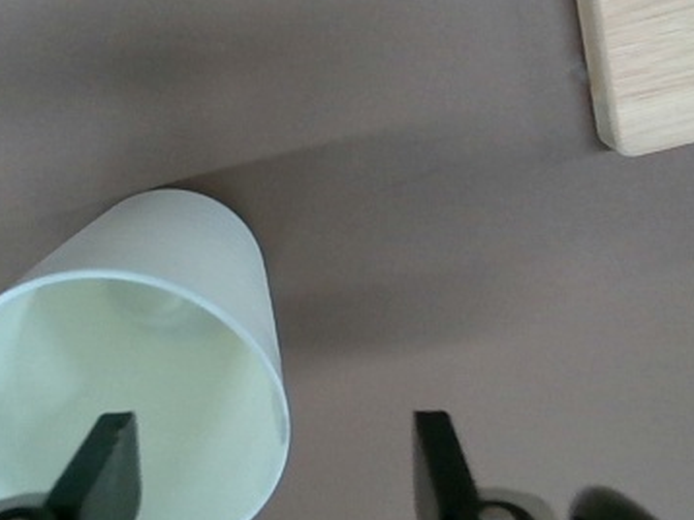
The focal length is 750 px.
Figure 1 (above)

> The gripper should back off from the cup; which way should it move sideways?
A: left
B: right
B: right
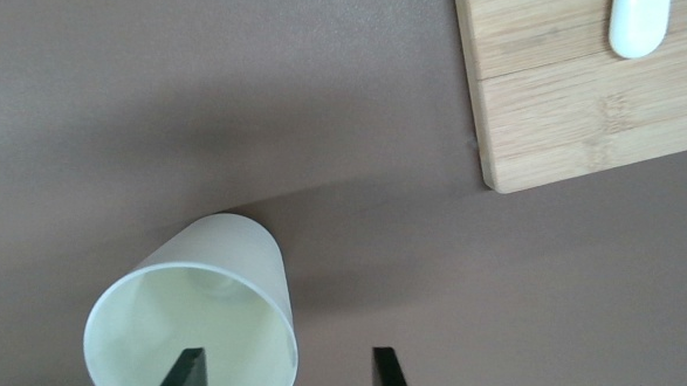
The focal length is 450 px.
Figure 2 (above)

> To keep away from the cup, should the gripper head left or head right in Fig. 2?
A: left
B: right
B: right
